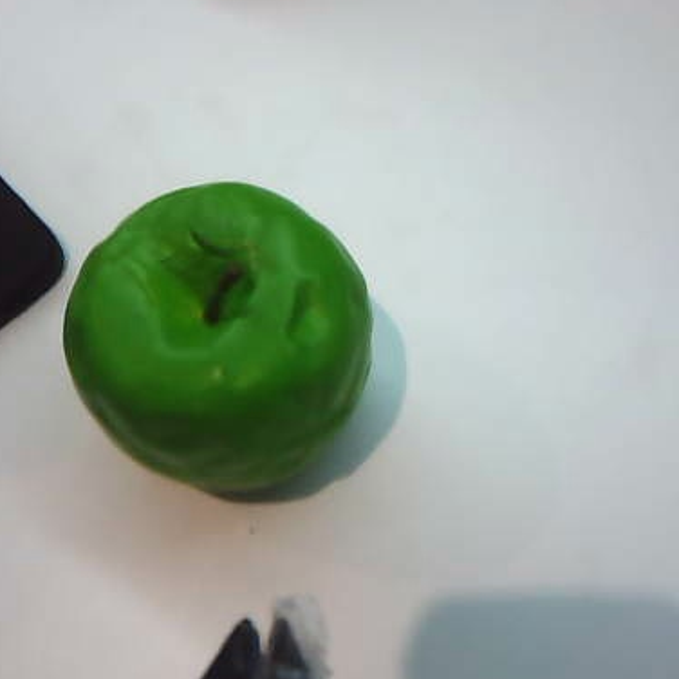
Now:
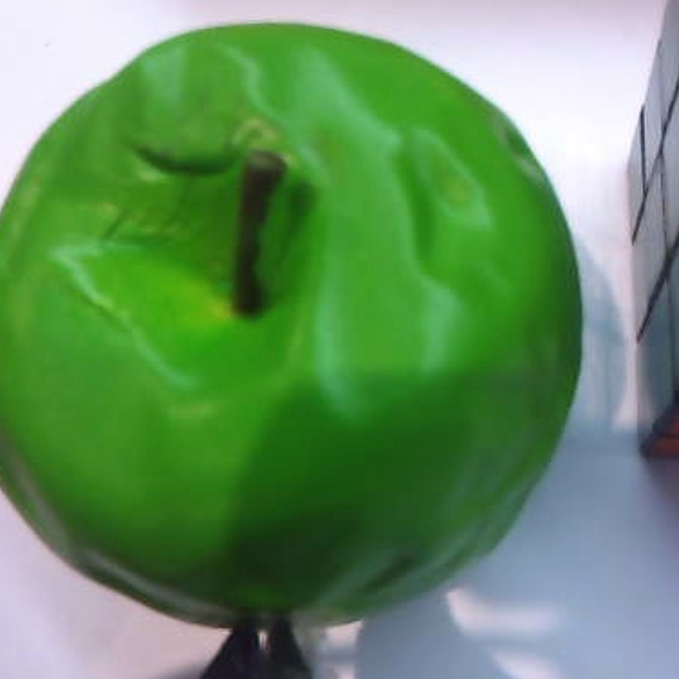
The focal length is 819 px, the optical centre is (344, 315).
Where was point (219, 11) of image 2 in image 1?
out of view
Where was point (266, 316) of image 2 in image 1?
moved
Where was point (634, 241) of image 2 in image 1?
out of view
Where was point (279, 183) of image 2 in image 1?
moved
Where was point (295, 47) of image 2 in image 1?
moved
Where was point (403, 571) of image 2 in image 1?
on the gripper
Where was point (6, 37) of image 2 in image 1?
out of view
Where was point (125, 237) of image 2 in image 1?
moved
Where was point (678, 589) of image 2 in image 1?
out of view
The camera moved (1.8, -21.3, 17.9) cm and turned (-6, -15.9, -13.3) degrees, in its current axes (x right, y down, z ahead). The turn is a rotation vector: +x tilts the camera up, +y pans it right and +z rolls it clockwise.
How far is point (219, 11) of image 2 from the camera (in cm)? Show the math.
In image 1: out of view, so can't triangulate
Depth by eye ≈ 18.8 cm
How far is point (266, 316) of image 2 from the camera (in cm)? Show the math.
In image 1: it moved, so can't triangulate
Depth by eye ≈ 8.6 cm
